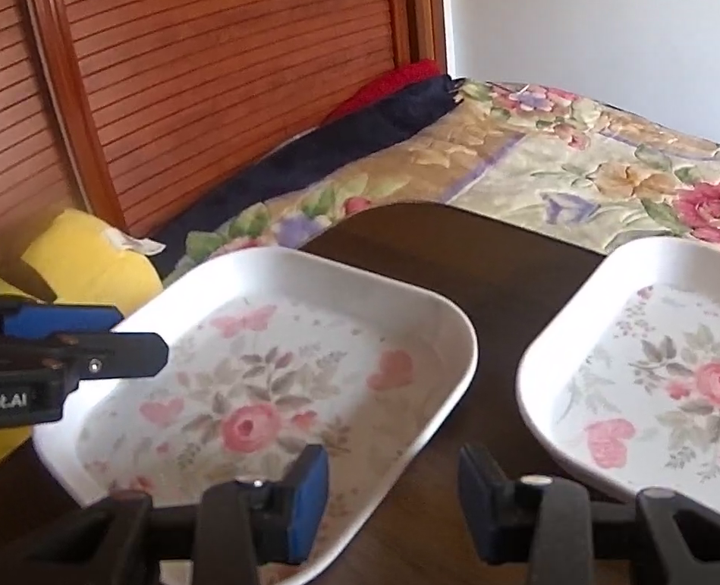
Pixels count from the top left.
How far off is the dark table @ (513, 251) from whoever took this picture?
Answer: Approx. 287 mm
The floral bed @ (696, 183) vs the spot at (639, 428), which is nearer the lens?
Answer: The spot at (639, 428)
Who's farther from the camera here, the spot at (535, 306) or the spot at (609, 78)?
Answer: The spot at (609, 78)
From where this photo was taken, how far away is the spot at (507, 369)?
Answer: Approx. 221 mm
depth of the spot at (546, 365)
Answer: Approx. 193 mm
